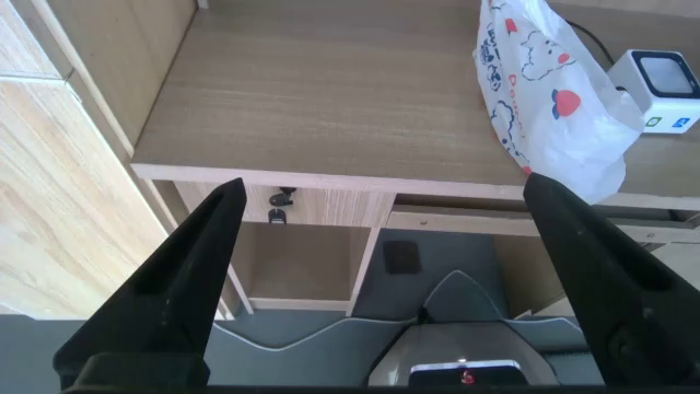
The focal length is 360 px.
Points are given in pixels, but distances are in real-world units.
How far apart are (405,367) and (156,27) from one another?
0.831 m

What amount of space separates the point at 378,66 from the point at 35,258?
667 mm

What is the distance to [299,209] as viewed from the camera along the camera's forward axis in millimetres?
522

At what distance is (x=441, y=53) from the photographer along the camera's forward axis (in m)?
0.579

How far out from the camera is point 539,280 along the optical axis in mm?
974

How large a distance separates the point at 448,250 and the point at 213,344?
0.802m

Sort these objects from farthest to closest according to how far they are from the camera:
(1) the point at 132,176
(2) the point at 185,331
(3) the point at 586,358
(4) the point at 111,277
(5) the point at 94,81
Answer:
(3) the point at 586,358
(4) the point at 111,277
(1) the point at 132,176
(5) the point at 94,81
(2) the point at 185,331

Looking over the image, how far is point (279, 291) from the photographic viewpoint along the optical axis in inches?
39.94

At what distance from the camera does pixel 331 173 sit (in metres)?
0.426

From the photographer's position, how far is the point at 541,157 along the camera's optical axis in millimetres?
409

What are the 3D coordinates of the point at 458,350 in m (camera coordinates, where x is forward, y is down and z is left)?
(0.878, 0.360, -0.269)

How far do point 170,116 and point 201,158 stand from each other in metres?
0.081

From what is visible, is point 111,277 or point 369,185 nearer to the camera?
point 369,185

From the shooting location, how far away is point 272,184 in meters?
0.441

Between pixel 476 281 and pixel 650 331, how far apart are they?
1.159 metres

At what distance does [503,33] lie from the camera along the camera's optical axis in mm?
471

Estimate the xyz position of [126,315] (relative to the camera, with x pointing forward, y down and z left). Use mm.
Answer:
(73, 23, 46)

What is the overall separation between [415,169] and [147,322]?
394 millimetres

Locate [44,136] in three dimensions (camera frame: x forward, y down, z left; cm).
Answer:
(38.2, -7.4, 32.9)

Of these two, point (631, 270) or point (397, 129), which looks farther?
point (397, 129)

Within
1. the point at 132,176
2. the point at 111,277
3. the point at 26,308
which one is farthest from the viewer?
the point at 26,308

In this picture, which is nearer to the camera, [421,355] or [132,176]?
[132,176]

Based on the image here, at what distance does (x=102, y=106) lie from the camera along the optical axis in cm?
36.2
